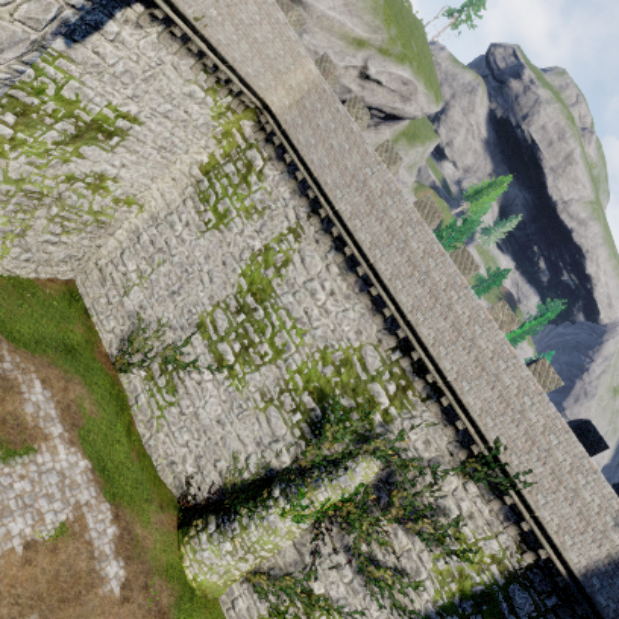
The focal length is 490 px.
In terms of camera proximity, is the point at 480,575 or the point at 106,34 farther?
the point at 480,575

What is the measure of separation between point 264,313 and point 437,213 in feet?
30.8

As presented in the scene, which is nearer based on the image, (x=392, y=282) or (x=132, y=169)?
(x=392, y=282)

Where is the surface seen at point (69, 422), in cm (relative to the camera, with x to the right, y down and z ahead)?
(-968, 453, 1951)

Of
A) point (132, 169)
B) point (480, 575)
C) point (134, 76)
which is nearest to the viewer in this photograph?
point (134, 76)

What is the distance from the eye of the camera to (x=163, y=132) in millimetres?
19978

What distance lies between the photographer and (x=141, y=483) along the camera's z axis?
68.6ft

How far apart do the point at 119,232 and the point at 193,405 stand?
936 centimetres

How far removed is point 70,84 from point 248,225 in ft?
28.7

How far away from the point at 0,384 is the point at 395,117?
58.9 metres

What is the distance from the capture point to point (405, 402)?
19259mm

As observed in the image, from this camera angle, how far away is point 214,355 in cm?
2208

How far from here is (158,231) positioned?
2335 cm

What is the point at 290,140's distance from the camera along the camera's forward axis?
68.0 feet

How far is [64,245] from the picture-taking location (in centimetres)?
2200

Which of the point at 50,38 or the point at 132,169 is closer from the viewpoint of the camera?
the point at 50,38

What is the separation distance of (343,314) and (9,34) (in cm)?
1614

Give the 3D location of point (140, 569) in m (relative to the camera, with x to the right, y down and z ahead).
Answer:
(-6.47, 9.93, 18.70)

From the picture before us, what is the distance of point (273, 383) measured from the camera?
21.1 meters

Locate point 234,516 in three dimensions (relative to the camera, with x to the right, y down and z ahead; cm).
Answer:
(-315, 867, 2053)

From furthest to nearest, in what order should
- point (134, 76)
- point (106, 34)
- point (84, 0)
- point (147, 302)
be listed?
1. point (147, 302)
2. point (134, 76)
3. point (106, 34)
4. point (84, 0)

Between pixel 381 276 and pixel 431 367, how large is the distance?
13.1 ft

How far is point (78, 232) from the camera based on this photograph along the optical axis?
21.9 m
